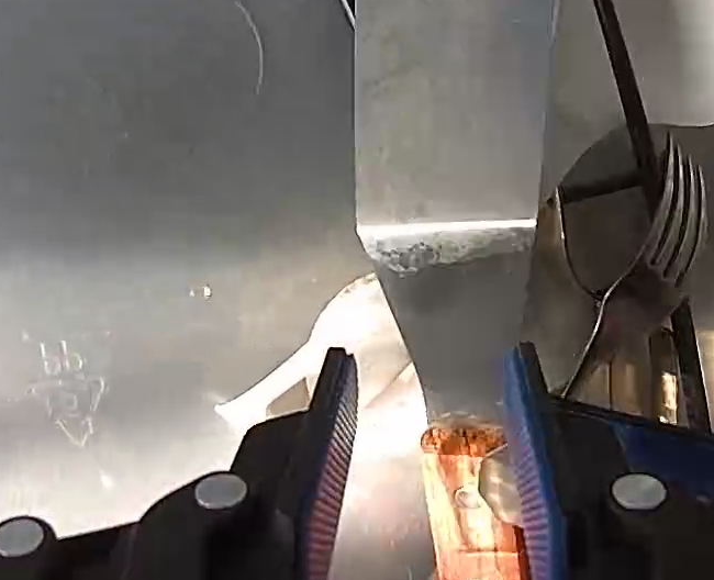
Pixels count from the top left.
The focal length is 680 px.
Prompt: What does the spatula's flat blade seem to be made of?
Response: Shiny metal, probably steel.

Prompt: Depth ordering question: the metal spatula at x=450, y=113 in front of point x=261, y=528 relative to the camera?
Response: Nope.

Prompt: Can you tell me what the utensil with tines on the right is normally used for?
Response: It is used for picking up food and eating it.

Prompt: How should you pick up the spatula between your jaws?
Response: Grip it firmly by the handle.

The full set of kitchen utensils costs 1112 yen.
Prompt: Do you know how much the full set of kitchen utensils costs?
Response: 1112 yen

